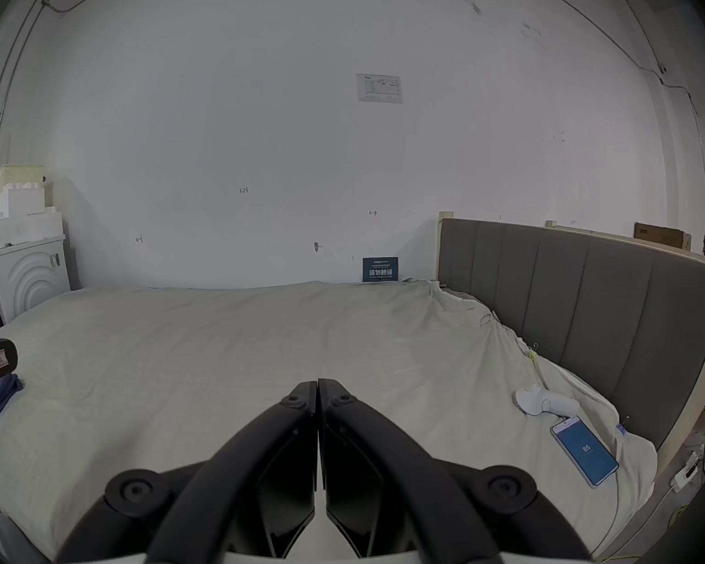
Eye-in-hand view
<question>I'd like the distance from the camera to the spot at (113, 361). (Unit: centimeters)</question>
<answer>44.3 cm</answer>
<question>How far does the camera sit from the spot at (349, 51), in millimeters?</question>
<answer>963 mm</answer>
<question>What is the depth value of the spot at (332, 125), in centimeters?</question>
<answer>106.8 cm</answer>
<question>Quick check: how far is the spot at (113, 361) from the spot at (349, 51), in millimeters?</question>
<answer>1584 mm</answer>
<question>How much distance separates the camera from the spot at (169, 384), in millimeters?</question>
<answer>425 mm</answer>
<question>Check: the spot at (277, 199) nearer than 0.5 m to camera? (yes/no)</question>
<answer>no</answer>
